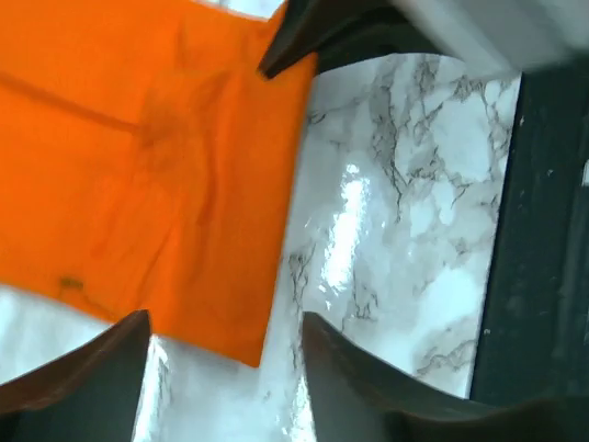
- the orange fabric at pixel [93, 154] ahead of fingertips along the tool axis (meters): 0.124
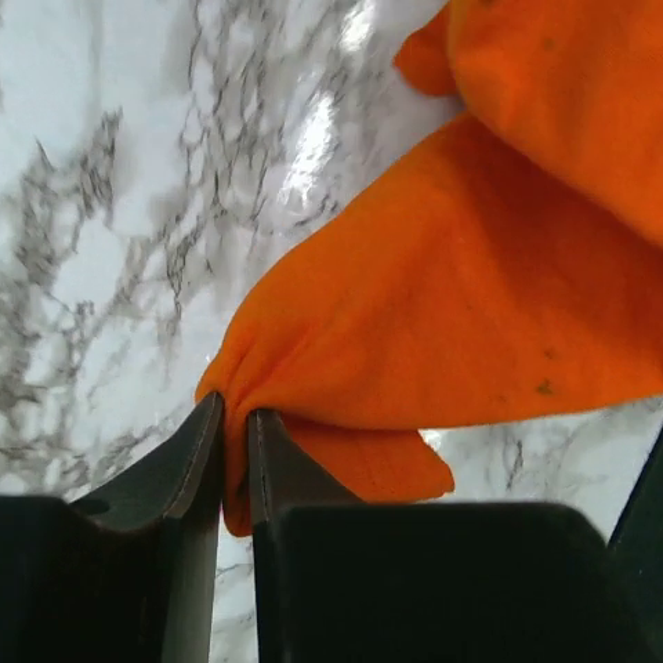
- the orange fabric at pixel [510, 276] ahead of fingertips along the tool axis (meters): 0.049
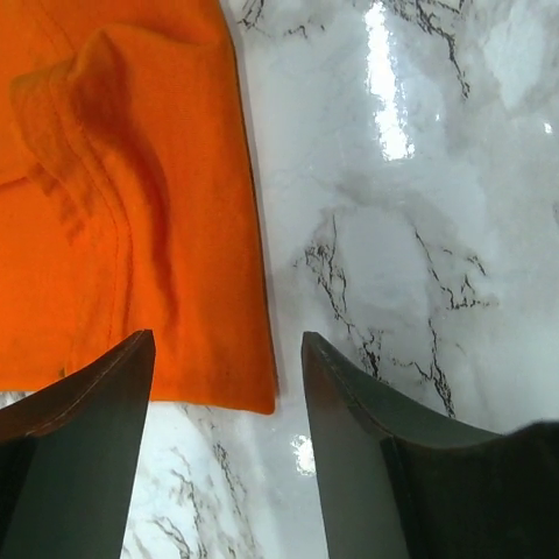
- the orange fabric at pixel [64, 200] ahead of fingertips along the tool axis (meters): 0.079
